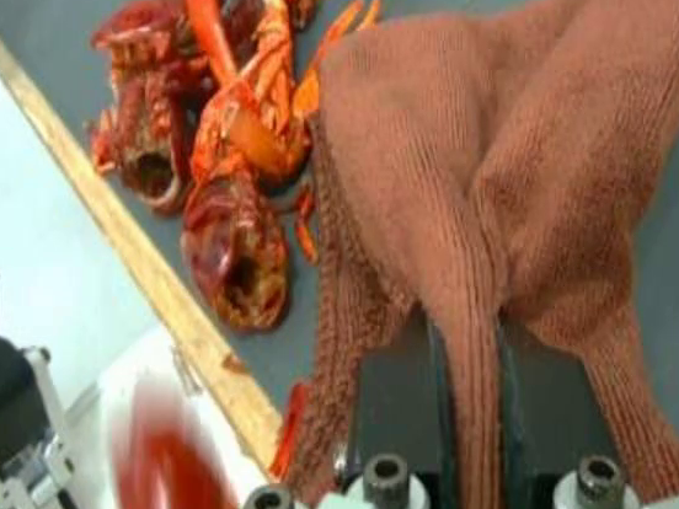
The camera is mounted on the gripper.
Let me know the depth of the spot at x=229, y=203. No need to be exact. About 181 millimetres
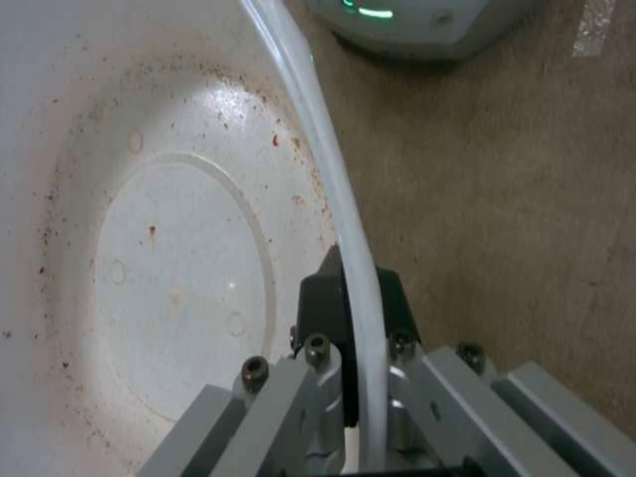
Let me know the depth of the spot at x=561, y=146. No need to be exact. About 602 millimetres
